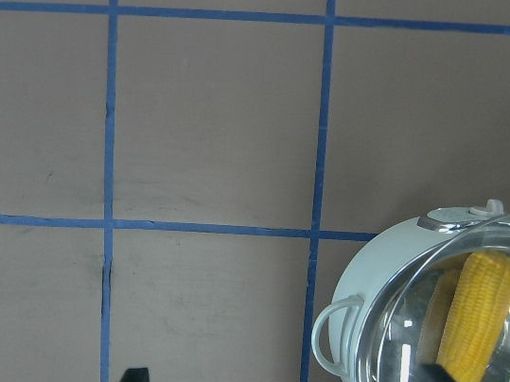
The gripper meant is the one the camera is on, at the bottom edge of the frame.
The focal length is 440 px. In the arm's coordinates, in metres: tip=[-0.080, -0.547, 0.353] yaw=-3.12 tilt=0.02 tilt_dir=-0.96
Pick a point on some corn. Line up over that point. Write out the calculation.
Corn: pixel (487, 284)
Going straight down, the gripper lands at: (259, 241)
Error right in the picture ≈ 0.215 m
Error up in the picture ≈ -0.031 m
Picture right, in the arm's axes = (cos(yaw), sin(yaw)) = (cos(-3.12), sin(-3.12)) = (-1.000, -0.022)
Picture up, in the arm's axes = (-sin(yaw), cos(yaw)) = (0.022, -1.000)
Move = error right · picture right + error up · picture up = 0.215 · (-1.000, -0.022) + (-0.031) · (0.022, -1.000) = (-0.216, 0.026) m
Target = tip + move = (-0.080, -0.547) + (-0.216, 0.026) = (-0.296, -0.521) m
Length of the move = √((-0.216)² + 0.026²) = 0.218 m
Lined up already (within 0.02 m)? 0.218 ≥ 0.02, so no
